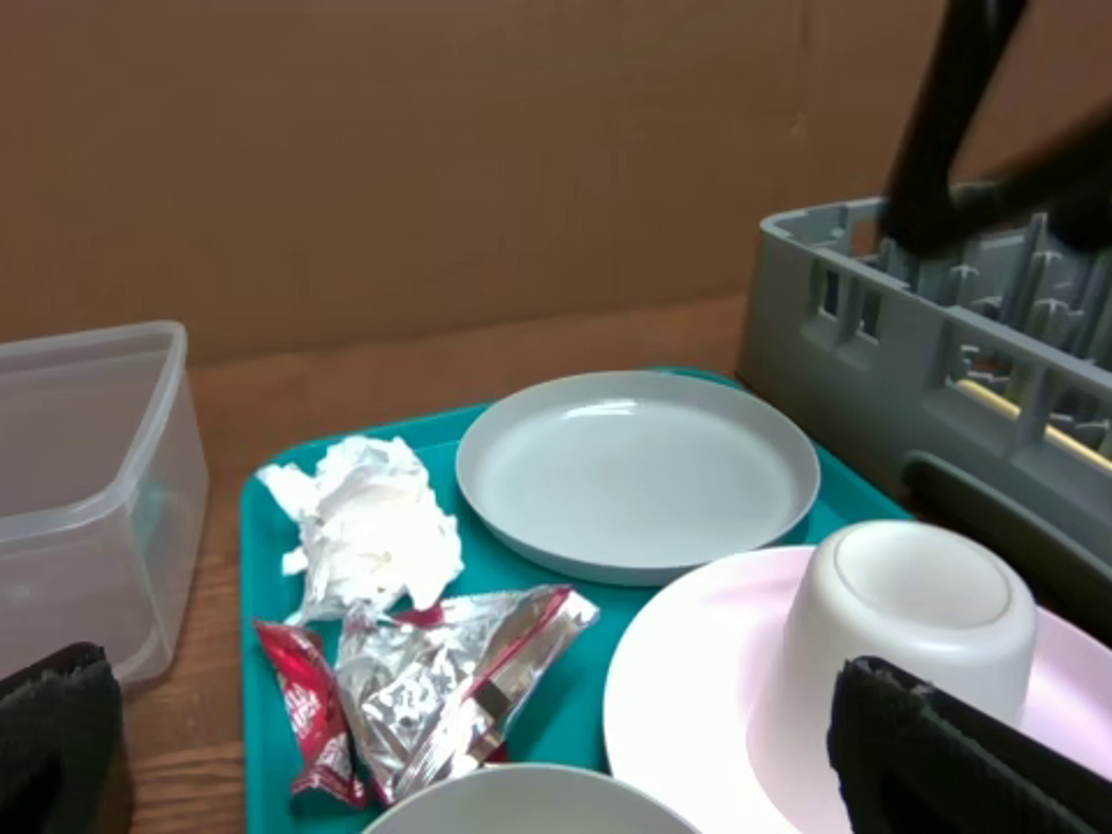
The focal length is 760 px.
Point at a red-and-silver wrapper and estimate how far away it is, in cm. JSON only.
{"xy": [441, 668], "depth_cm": 27.5}
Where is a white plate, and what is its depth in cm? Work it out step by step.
Location: (638, 471)
Endpoints: (459, 478), (818, 478)
Span in the image = 818 - 459 = 359 px
True span ~ 18.5 cm
Depth = focal length * true span / span in the image = 760 * 18.5 / 359 = 39.2 cm
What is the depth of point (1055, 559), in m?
0.308
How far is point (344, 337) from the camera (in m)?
0.620
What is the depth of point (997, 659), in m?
0.194
